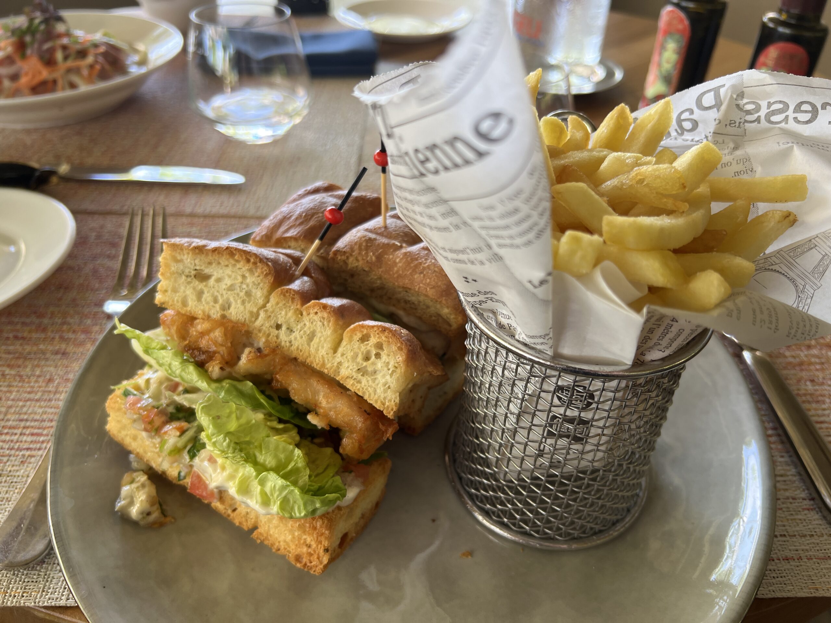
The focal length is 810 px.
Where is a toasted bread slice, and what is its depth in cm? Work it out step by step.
Position in the image: (298, 318)
Edge pixels: (164, 248), (435, 385)
Size in the image = sqrt((435 - 164)^2 + (385 - 248)^2) = 304 px
Actual size ≈ 12.9 cm
Depth = focal length * actual size / size in the image = 810 * 12.9 / 304 = 34.4 cm
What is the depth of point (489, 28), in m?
0.213
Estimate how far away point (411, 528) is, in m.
0.334
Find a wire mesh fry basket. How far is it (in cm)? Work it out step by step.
Position in the image: (557, 438)
Edge pixels: (447, 458), (664, 420)
Size in the image = sqrt((664 - 447)^2 + (458 - 420)^2) = 220 px
Actual size ≈ 8.6 cm
Depth = focal length * actual size / size in the image = 810 * 8.6 / 220 = 31.7 cm
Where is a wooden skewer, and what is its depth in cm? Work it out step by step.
Position in the image: (329, 224)
Edge pixels: (295, 278), (365, 167)
Size in the image = sqrt((365 - 295)^2 + (278 - 167)^2) = 131 px
Actual size ≈ 5.7 cm
Depth = focal length * actual size / size in the image = 810 * 5.7 / 131 = 35.2 cm
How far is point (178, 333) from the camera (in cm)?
36.6
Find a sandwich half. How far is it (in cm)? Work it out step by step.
Position in the image: (269, 396)
Edge pixels: (162, 254), (371, 516)
Size in the image = sqrt((371 - 162)^2 + (516 - 254)^2) = 335 px
Actual size ≈ 14.2 cm
Depth = focal length * actual size / size in the image = 810 * 14.2 / 335 = 34.3 cm
